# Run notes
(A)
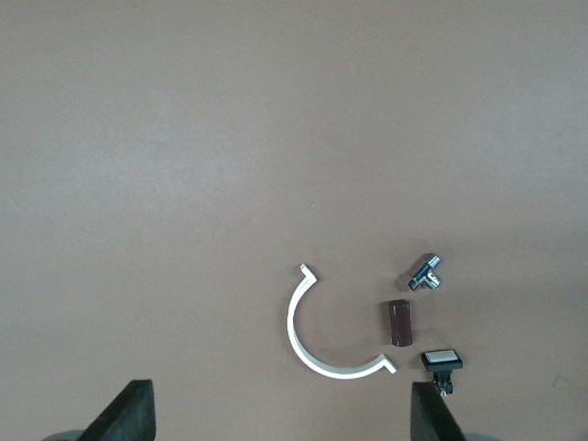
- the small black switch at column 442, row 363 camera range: 59.2 cm
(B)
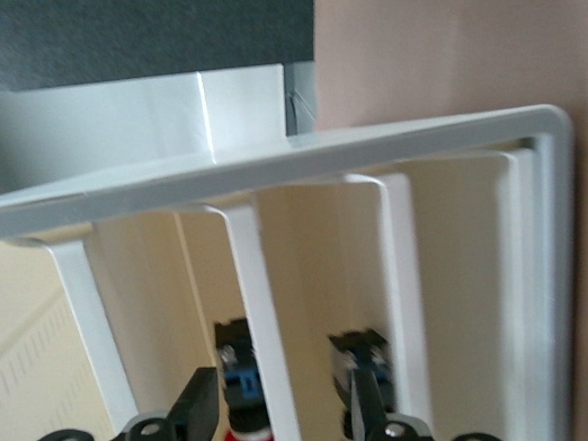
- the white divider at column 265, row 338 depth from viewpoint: 19.5 cm
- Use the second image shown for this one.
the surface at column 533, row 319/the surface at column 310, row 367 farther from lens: the surface at column 310, row 367
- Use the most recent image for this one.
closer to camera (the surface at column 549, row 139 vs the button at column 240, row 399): the surface at column 549, row 139
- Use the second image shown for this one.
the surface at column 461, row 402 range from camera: 26.8 cm
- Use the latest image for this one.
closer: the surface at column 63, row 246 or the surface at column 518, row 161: the surface at column 63, row 246
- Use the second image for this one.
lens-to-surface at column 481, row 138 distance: 18.8 cm
